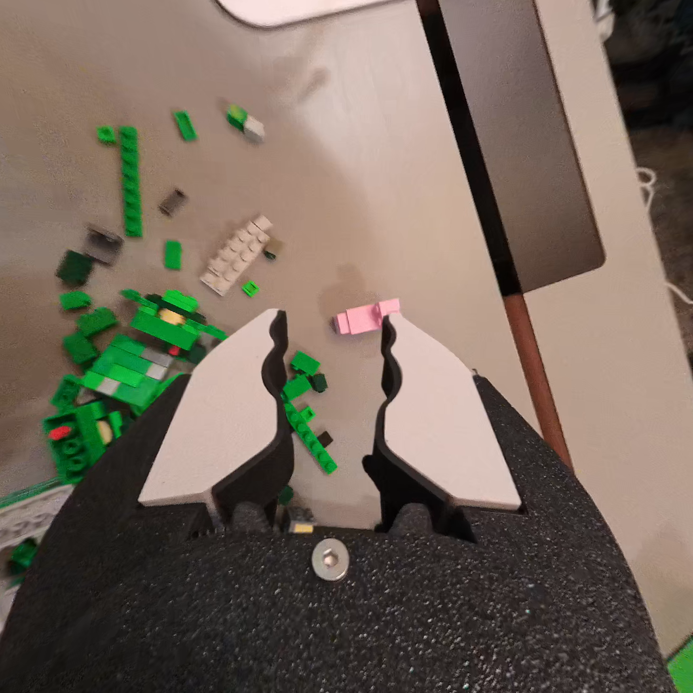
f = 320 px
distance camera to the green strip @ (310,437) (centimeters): 20.1
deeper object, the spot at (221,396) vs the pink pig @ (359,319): pink pig @ (359,319)
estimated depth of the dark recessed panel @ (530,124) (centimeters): 26.4
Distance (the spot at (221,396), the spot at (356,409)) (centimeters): 14.2
